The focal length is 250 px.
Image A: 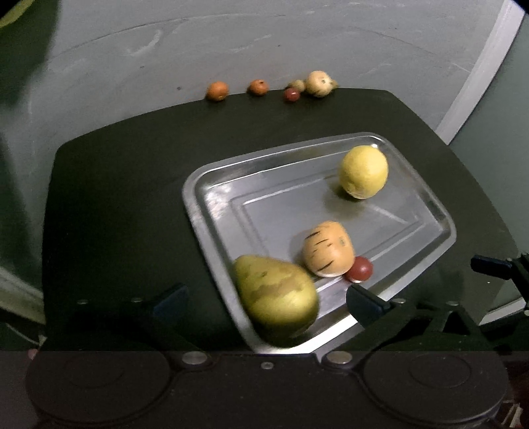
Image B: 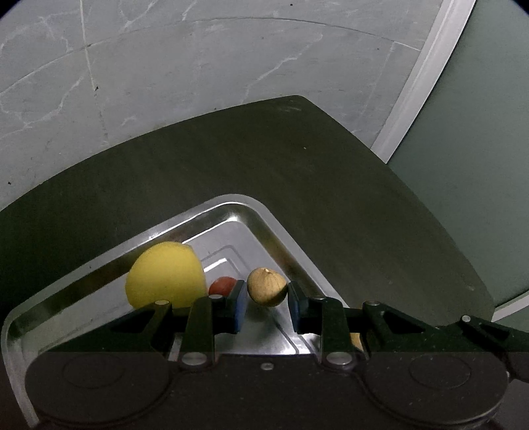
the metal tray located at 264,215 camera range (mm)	230
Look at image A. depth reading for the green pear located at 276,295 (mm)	140
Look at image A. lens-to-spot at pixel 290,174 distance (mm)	278
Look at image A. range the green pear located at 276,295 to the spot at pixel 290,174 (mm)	170
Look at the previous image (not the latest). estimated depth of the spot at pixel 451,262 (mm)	262
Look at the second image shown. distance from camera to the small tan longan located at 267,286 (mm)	143
